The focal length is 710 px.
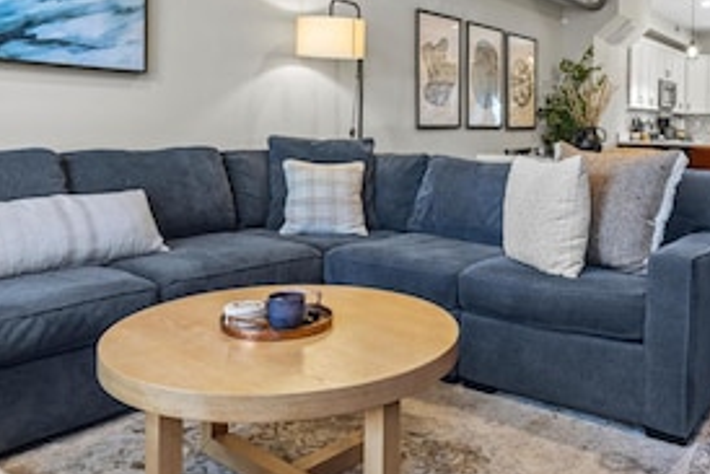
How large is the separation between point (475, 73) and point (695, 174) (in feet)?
11.7

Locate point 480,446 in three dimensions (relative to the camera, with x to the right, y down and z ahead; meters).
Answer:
(0.41, 0.64, 2.32)

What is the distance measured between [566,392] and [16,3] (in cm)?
279

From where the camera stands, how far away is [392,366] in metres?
1.69

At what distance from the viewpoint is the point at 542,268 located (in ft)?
8.52

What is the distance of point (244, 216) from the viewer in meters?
3.78

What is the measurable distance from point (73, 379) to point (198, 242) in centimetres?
95

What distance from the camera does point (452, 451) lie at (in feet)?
7.53

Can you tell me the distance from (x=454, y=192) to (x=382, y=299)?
134cm

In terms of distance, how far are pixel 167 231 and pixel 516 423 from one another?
5.97 ft

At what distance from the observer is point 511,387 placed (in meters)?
2.67

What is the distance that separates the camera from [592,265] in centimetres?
263

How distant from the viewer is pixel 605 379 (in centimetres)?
241

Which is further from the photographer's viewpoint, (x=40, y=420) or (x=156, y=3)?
(x=156, y=3)

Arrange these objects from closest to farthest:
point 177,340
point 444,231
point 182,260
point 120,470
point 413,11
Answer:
point 177,340 → point 120,470 → point 182,260 → point 444,231 → point 413,11

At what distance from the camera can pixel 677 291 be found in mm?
2185

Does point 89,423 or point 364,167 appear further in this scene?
point 364,167

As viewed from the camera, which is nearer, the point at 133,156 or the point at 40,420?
the point at 40,420

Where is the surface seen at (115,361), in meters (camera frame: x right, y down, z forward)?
(-0.54, 0.27, 1.76)

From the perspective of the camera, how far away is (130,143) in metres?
3.72

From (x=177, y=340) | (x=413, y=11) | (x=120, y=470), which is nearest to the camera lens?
(x=177, y=340)

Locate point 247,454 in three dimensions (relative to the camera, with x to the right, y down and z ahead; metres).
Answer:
(-0.28, 0.59, 2.15)

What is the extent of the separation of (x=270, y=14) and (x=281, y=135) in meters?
0.75
